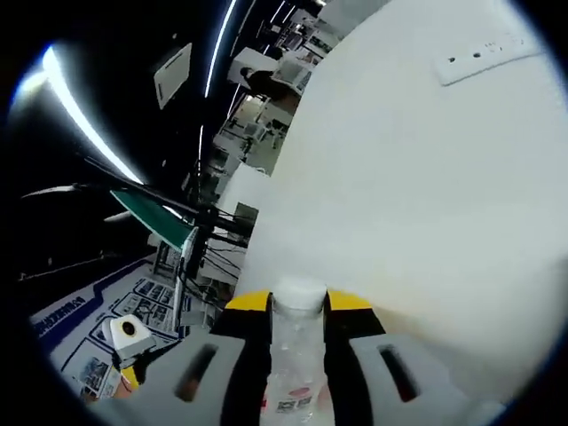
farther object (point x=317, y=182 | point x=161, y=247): Point x=161, y=247.
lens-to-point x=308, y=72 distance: 2.1 m.
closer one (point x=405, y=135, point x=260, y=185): Point x=405, y=135.
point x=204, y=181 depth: 5.2 m.
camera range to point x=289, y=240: 0.3 m.
